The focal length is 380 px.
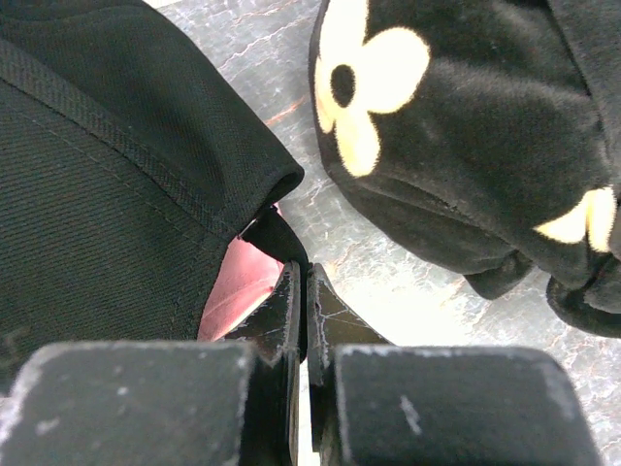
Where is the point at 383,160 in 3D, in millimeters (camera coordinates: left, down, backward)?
(-44, -44, -225)

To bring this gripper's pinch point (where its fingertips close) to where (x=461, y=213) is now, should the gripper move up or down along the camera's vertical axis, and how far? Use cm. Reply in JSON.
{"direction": "up", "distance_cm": 3.0}

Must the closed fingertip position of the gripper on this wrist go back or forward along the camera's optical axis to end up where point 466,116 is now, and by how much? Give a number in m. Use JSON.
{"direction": "forward", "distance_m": 0.037}

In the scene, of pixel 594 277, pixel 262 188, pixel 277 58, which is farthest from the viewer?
pixel 277 58

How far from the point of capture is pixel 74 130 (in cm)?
10.6

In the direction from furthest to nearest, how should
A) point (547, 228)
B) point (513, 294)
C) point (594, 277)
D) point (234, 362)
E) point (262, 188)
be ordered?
point (513, 294) → point (594, 277) → point (547, 228) → point (262, 188) → point (234, 362)

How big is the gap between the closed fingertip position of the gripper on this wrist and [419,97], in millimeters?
114

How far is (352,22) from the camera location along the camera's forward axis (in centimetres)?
20.5

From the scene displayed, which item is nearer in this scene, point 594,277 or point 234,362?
point 234,362

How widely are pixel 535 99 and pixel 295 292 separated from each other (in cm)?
15.0

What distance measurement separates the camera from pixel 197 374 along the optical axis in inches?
1.29

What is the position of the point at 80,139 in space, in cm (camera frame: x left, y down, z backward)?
(6.5, -2.7, -10.6)

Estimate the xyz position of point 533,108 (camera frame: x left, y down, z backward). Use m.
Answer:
(-0.105, -0.059, -0.176)

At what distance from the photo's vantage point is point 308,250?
38.5cm

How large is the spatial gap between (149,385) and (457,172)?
0.670ft

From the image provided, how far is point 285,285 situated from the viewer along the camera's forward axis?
0.383ft

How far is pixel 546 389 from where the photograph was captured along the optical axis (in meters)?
0.03

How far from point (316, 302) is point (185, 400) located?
0.241 ft

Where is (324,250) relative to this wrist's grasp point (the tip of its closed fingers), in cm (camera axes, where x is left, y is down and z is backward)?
(-1.6, 0.0, -23.4)

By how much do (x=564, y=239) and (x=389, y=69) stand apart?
137 millimetres

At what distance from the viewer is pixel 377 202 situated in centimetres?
27.1

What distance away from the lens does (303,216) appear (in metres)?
0.39

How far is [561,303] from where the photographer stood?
25.8cm

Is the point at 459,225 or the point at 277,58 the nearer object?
the point at 459,225

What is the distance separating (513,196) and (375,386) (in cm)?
20.1

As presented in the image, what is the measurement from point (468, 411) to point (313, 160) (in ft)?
1.23

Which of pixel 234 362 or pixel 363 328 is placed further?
pixel 363 328
